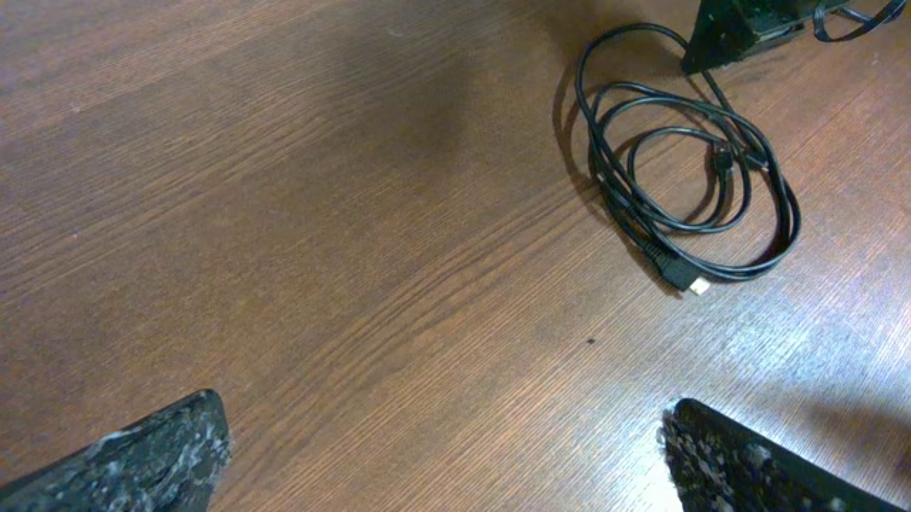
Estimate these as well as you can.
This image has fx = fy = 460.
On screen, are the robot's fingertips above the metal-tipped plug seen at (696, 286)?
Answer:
no
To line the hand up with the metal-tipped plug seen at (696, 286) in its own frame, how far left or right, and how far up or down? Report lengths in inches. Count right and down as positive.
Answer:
[7.3, 4.1]
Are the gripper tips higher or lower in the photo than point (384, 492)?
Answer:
higher
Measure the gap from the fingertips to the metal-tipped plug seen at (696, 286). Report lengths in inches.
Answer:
12.6
